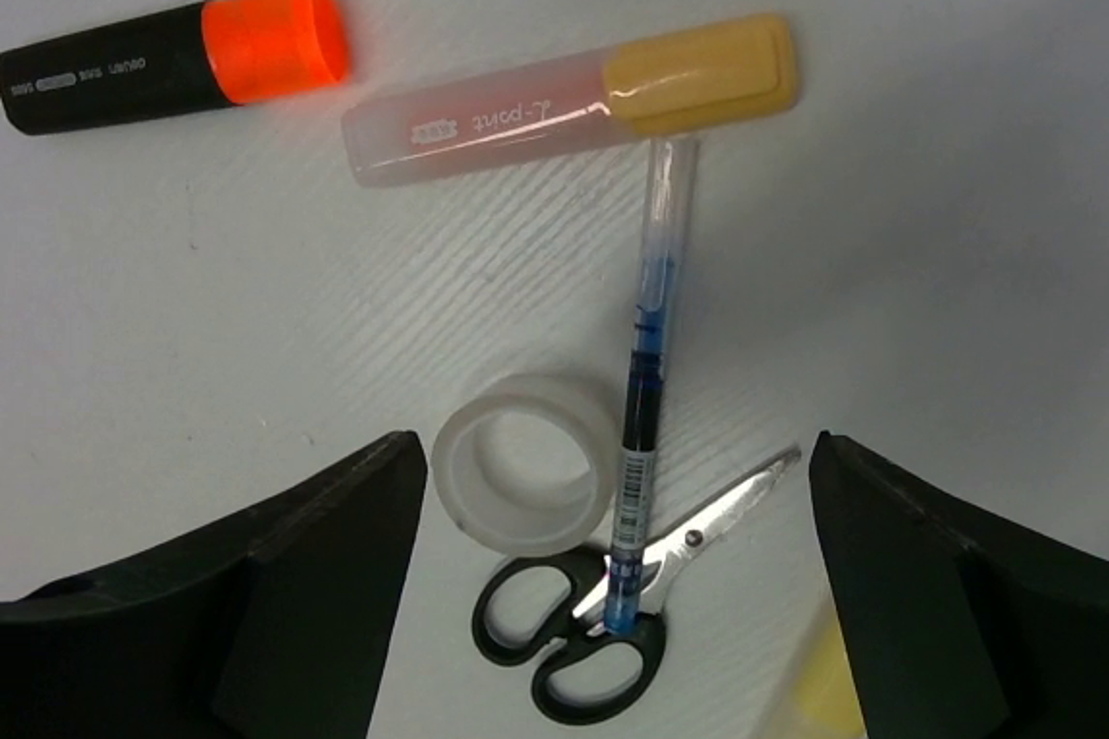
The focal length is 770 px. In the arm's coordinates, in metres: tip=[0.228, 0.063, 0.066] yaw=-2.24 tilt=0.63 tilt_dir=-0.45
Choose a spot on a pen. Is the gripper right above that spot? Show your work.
Pen: at (649, 372)
Going straight down, the gripper lands at: (651, 370)
Error right in the image ≈ -0.001 m
Error up in the image ≈ -0.001 m
Image right, in the arm's axes = (cos(yaw), sin(yaw)) = (cos(-2.24), sin(-2.24)) = (-0.620, -0.784)
Image up, in the arm's axes = (-sin(yaw), cos(yaw)) = (0.784, -0.620)
Move = error right * image right + error up * image up = -0.001 * (-0.620, -0.784) + (-0.001) * (0.784, -0.620) = (0.000, 0.001) m
New position = tip + move = (0.228, 0.063) + (0.000, 0.001) = (0.228, 0.064) m
Length of the move = sqrt(0.000^2 + 0.001^2) = 0.001 m
Lined up (within 0.02 m)? 0.001 < 0.02, so yes
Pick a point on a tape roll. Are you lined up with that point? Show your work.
Tape roll: at (519, 455)
Going straight down, the gripper lands at: (651, 370)
Error right in the image ≈ -0.040 m
Error up in the image ≈ -0.030 m
Image right, in the arm's axes = (cos(yaw), sin(yaw)) = (cos(-2.24), sin(-2.24)) = (-0.620, -0.784)
Image up, in the arm's axes = (-sin(yaw), cos(yaw)) = (0.784, -0.620)
Move = error right * image right + error up * image up = -0.040 * (-0.620, -0.784) + (-0.030) * (0.784, -0.620) = (0.001, 0.050) m
New position = tip + move = (0.228, 0.063) + (0.001, 0.050) = (0.229, 0.113) m
Length of the move = sqrt(0.001^2 + 0.050^2) = 0.050 m
Lined up (within 0.02 m)? 0.050 >= 0.02, so no
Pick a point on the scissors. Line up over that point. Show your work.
Scissors: at (715, 513)
Going straight down, the gripper lands at: (651, 370)
Error right in the image ≈ 0.018 m
Error up in the image ≈ -0.044 m
Image right, in the arm's axes = (cos(yaw), sin(yaw)) = (cos(-2.24), sin(-2.24)) = (-0.620, -0.784)
Image up, in the arm's axes = (-sin(yaw), cos(yaw)) = (0.784, -0.620)
Move = error right * image right + error up * image up = 0.018 * (-0.620, -0.784) + (-0.044) * (0.784, -0.620) = (-0.046, 0.013) m
New position = tip + move = (0.228, 0.063) + (-0.046, 0.013) = (0.182, 0.076) m
Length of the move = sqrt((-0.046)^2 + 0.013^2) = 0.048 m
Lined up before the move (within 0.02 m)? 0.048 >= 0.02, so no
